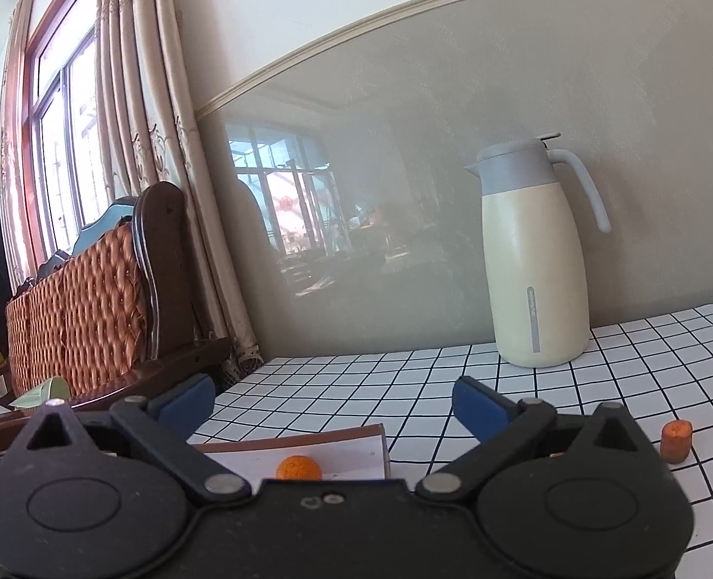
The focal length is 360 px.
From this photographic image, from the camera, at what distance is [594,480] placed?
0.051 metres

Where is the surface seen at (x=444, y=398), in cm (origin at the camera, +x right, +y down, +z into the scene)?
(10.2, 12.6, 40.8)

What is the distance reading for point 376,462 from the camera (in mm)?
301

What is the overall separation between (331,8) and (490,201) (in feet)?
1.580

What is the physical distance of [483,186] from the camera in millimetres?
426

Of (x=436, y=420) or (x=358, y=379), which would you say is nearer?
(x=436, y=420)

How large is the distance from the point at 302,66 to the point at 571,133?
472 millimetres

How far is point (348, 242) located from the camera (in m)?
0.626

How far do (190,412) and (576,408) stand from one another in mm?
345

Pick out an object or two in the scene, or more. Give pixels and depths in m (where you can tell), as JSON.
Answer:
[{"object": "orange", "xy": [298, 467], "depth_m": 0.277}, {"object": "box", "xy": [373, 438]}, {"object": "checked table", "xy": [443, 376], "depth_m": 0.465}]

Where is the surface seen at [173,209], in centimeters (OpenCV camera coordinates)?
(-36.2, -16.0, 66.2)

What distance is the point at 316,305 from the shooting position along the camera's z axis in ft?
2.233

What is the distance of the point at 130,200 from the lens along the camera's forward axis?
700mm

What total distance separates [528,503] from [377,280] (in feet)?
1.879

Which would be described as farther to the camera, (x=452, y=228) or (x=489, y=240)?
(x=452, y=228)

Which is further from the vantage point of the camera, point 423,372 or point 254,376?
point 254,376

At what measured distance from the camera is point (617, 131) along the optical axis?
0.404 metres

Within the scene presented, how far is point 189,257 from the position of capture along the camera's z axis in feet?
2.293
